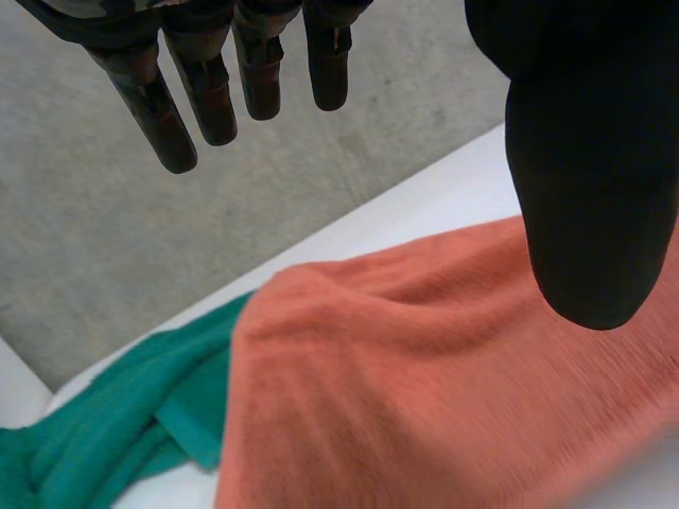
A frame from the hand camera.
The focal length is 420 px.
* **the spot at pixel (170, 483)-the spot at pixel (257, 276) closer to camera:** the spot at pixel (170, 483)
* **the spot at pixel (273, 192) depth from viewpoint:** 68 centimetres
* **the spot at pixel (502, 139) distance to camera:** 72 centimetres
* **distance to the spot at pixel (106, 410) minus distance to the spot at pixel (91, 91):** -23 centimetres
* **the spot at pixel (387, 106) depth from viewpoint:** 73 centimetres
